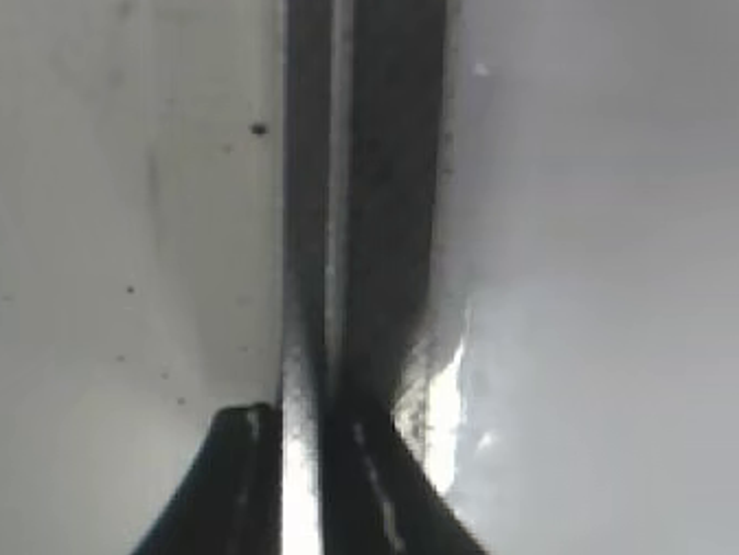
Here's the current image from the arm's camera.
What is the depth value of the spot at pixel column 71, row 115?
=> That's 10.3 cm.
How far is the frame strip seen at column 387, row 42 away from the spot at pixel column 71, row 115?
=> The distance is about 3.2 cm.
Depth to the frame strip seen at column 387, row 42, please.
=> It's 10.2 cm away.
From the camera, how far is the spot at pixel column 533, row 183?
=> Close to 10.9 cm.
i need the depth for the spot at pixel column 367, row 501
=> The camera is 9.6 cm from the spot at pixel column 367, row 501.
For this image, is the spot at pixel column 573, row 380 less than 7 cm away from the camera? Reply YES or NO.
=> NO
